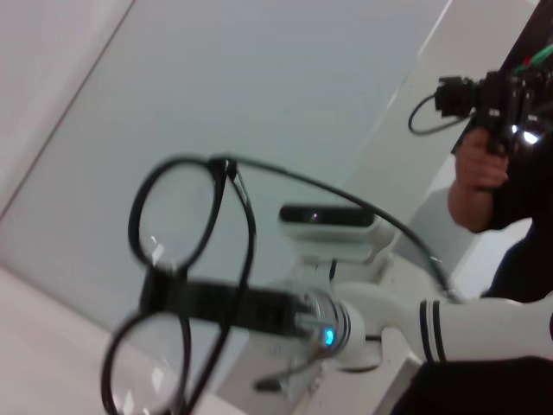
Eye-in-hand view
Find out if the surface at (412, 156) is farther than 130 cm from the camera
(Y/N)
Y.
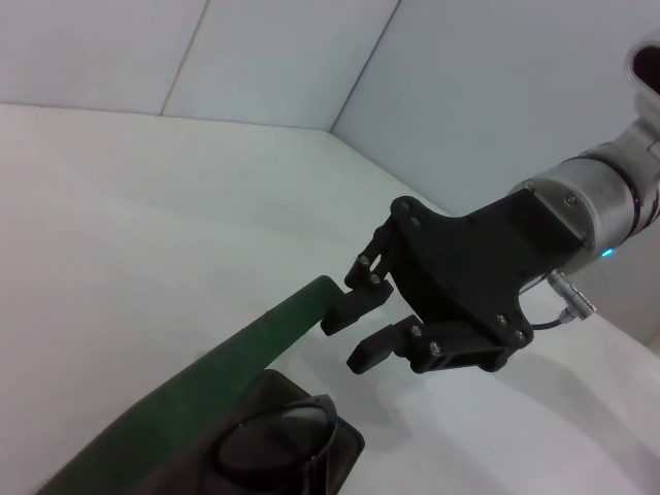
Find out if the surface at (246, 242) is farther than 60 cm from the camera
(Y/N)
N.
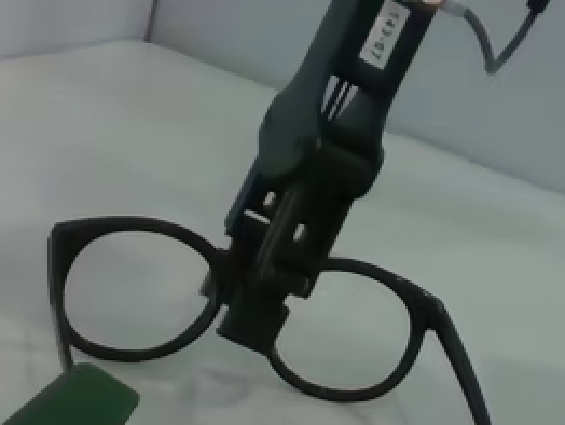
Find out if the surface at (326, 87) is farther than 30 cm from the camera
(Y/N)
Y.
